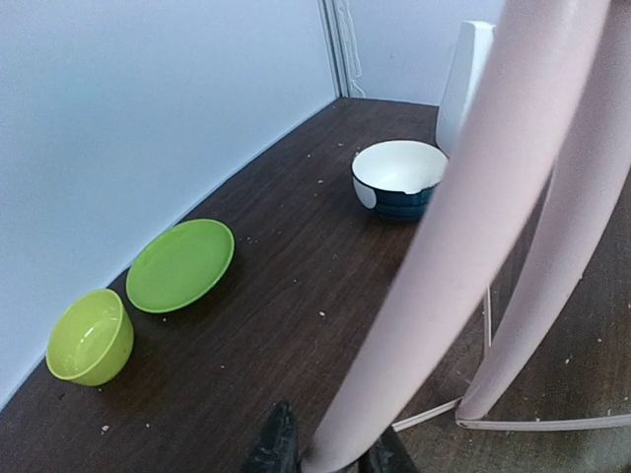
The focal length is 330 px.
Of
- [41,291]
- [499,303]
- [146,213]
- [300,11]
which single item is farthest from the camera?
[300,11]

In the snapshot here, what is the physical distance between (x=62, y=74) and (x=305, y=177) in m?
0.376

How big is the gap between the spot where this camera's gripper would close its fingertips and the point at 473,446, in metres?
0.176

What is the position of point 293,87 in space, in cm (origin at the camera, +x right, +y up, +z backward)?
(-6.3, 32.9, -62.8)

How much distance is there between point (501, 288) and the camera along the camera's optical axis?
290 millimetres

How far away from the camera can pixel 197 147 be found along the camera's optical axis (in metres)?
0.490

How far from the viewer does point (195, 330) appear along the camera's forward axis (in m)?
0.320

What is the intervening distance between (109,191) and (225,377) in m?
0.303

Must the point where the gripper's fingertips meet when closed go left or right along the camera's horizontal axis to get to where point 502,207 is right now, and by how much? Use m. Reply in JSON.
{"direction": "right", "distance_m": 0.022}

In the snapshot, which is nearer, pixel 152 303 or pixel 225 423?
pixel 225 423

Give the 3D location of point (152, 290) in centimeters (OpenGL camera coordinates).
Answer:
(-20.7, -5.2, -36.3)

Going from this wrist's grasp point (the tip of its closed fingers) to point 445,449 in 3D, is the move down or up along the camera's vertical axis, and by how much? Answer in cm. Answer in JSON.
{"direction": "down", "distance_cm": 9.5}

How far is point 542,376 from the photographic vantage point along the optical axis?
0.219 metres

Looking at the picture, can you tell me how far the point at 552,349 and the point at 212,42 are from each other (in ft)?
1.986

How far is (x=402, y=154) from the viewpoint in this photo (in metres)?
0.389

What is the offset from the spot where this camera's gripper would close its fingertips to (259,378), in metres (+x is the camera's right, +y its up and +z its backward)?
(-0.057, -0.062, -0.178)

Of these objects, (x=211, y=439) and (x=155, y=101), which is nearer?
(x=211, y=439)

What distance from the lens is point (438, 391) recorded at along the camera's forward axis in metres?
0.234

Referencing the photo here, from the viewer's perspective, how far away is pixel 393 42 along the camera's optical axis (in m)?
0.633

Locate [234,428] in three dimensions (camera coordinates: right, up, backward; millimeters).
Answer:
(-74, -150, -240)

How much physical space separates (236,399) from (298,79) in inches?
24.04

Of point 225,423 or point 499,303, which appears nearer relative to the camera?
point 225,423

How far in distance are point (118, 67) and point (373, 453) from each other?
0.494 m

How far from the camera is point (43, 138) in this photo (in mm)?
291

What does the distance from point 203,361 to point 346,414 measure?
27.1 cm

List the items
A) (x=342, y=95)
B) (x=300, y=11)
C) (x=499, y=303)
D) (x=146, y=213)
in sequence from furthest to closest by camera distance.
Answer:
1. (x=342, y=95)
2. (x=300, y=11)
3. (x=146, y=213)
4. (x=499, y=303)

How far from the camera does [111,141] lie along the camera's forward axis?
0.371 m
